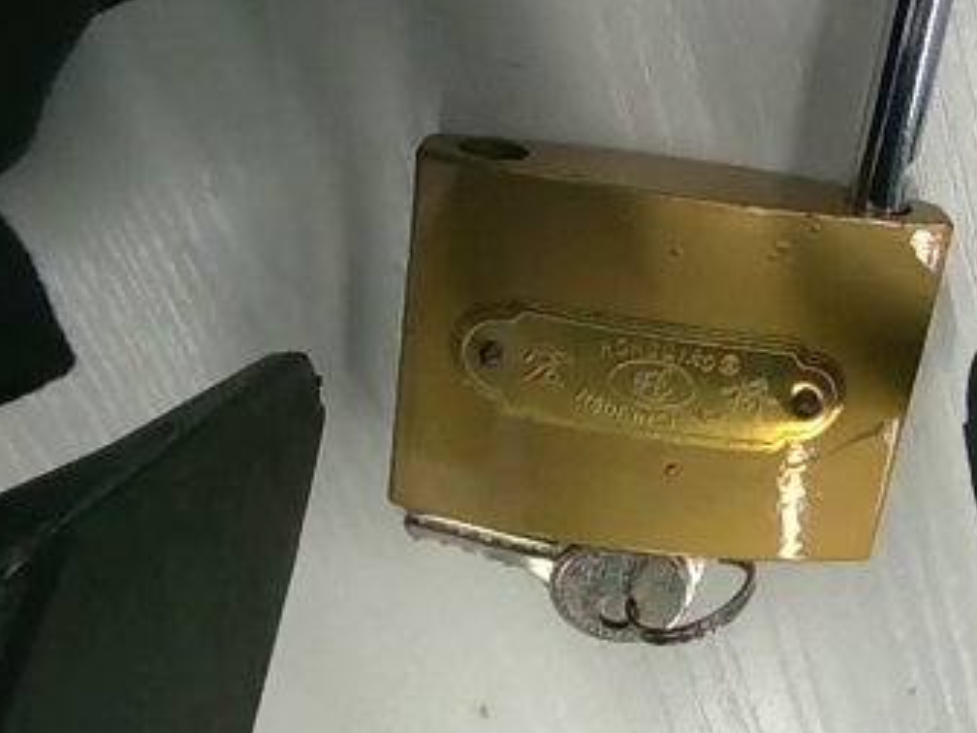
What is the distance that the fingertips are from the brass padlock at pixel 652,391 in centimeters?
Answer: 0.7
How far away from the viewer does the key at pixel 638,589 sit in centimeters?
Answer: 16.2
